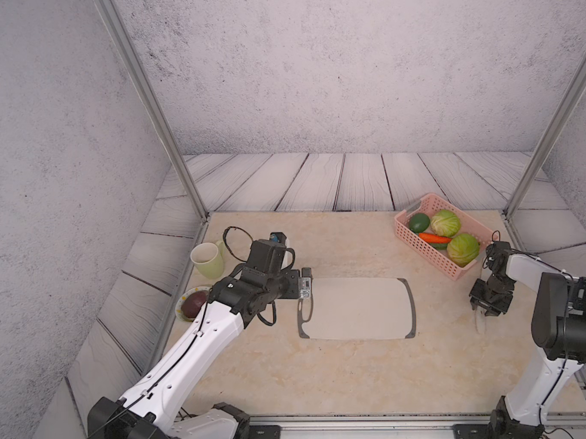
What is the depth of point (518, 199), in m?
1.195
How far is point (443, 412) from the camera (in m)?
0.801
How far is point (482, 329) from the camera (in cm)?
91.9
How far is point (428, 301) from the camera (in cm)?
99.5
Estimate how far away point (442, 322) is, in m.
0.944
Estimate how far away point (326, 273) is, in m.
1.070
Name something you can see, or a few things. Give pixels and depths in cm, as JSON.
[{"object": "dark green avocado", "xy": [419, 222], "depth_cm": 115.0}, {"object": "orange carrot", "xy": [431, 238], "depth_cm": 112.3}]
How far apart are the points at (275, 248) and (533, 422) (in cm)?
59.6
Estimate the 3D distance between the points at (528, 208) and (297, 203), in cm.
84.7
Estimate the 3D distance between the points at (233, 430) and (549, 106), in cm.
117.2
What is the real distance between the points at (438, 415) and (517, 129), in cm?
86.5
